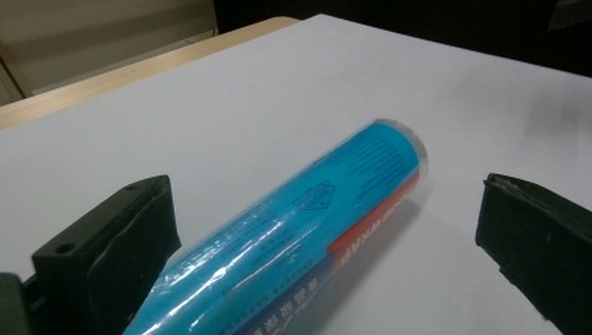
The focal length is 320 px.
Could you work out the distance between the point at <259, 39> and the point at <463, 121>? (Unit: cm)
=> The distance is about 30.7 centimeters.
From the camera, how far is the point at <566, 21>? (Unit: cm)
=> Close to 28.9 centimeters.
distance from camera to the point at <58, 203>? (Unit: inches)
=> I'd say 8.9 inches.
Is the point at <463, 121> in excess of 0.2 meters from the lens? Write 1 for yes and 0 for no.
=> 1
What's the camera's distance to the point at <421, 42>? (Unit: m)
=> The point at <421, 42> sits about 0.481 meters away.
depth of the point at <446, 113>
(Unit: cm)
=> Roughly 33.7 centimeters from the viewpoint.
